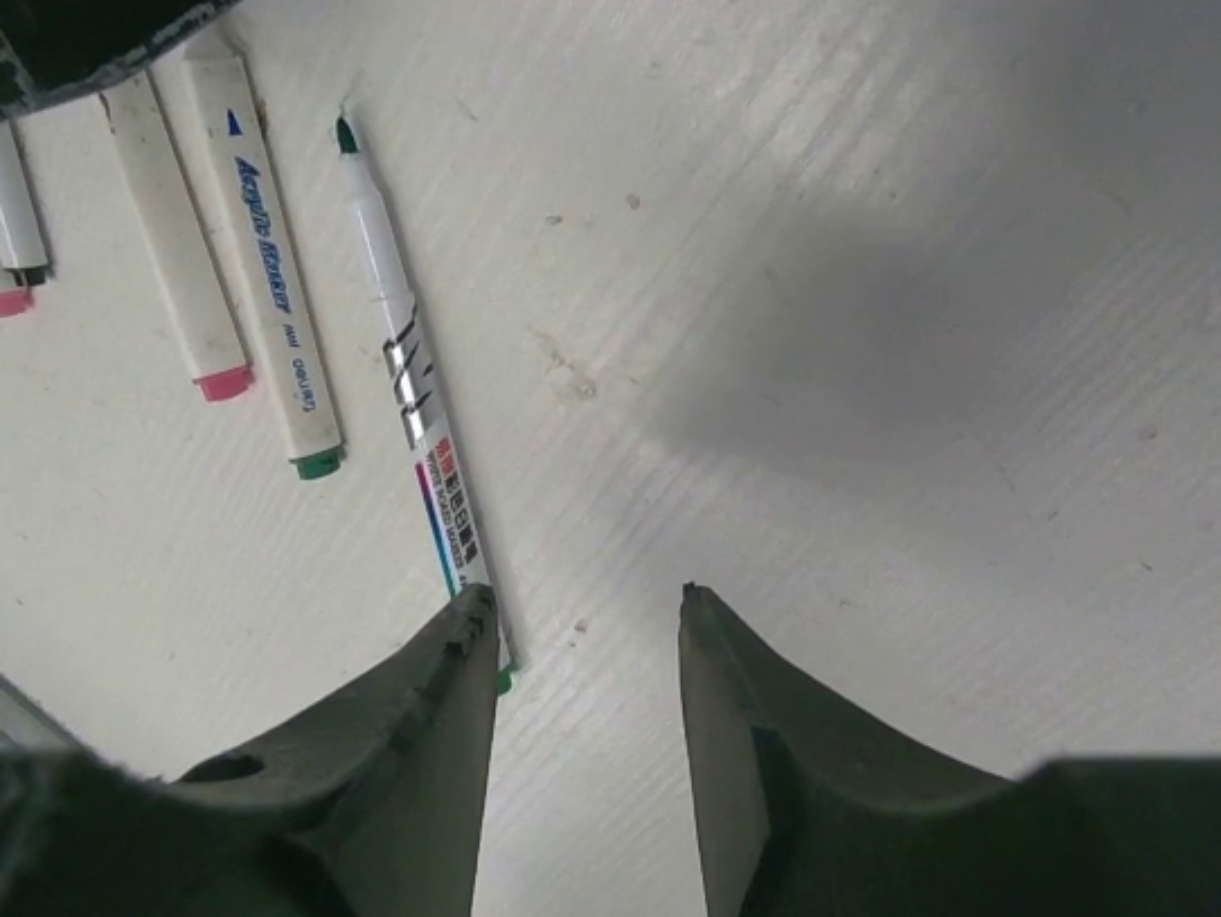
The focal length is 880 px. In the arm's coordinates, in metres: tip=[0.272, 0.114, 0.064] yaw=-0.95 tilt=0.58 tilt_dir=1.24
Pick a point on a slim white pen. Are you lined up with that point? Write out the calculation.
Slim white pen: at (5, 161)
Spot straight below the gripper: (667, 500)
Gap right in the image ≈ -0.167 m
Gap up in the image ≈ 0.065 m
Image right, in the arm's axes = (cos(yaw), sin(yaw)) = (cos(-0.95), sin(-0.95)) = (0.582, -0.813)
Image up, in the arm's axes = (-sin(yaw), cos(yaw)) = (0.813, 0.582)
Move = gap right · image right + gap up · image up = -0.167 · (0.582, -0.813) + 0.065 · (0.813, 0.582) = (-0.044, 0.174) m
Target = tip + move = (0.272, 0.114) + (-0.044, 0.174) = (0.228, 0.288) m
Distance to move = √((-0.044)² + 0.174²) = 0.179 m
Lined up (within 0.02 m)? 0.179 ≥ 0.02, so no
